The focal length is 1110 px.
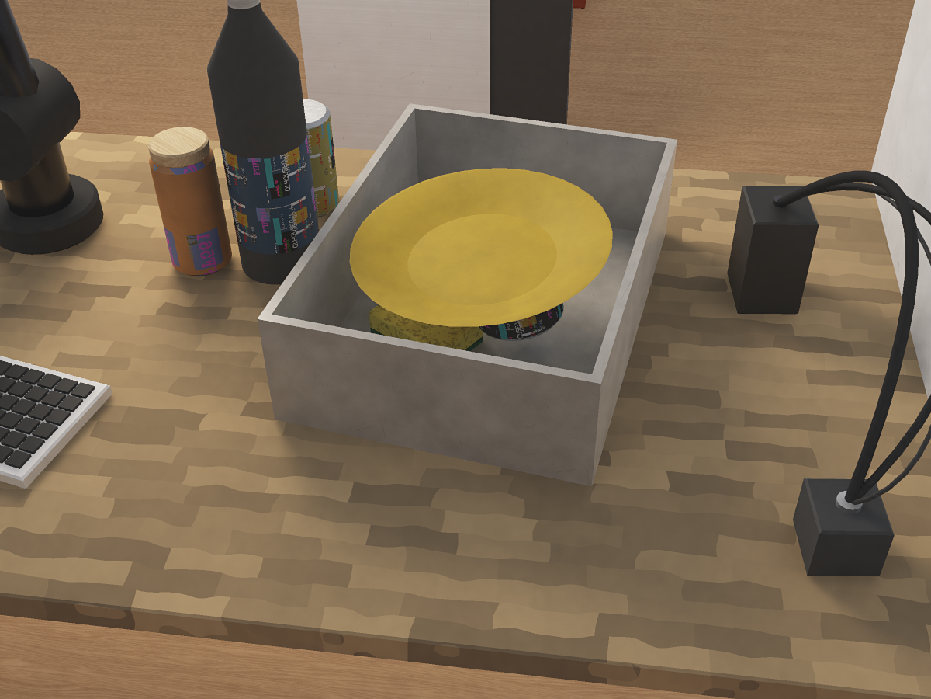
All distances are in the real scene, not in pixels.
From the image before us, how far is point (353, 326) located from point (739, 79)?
8.083ft

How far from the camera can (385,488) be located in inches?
37.94

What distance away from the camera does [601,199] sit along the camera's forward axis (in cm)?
123.8

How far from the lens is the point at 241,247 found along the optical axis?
117.9 cm

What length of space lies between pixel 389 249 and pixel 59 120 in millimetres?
407

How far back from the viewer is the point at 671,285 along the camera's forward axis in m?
1.179

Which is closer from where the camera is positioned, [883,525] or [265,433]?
[883,525]

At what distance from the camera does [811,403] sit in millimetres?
1037

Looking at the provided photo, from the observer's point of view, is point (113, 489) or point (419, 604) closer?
point (419, 604)

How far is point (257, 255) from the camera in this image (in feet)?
3.833

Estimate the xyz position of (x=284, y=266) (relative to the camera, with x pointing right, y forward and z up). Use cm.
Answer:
(-19.2, 117.5, 8.8)

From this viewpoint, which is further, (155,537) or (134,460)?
(134,460)

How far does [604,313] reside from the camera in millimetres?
1139

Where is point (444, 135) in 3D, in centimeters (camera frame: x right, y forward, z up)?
(-2.4, 124.6, 24.0)

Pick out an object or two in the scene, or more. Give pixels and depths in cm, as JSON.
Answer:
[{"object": "plate", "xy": [481, 247], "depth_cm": 107.4}]

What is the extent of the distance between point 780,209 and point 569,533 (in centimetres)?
39.9

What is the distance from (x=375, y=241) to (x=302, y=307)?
108 mm

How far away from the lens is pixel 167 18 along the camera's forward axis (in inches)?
144.23
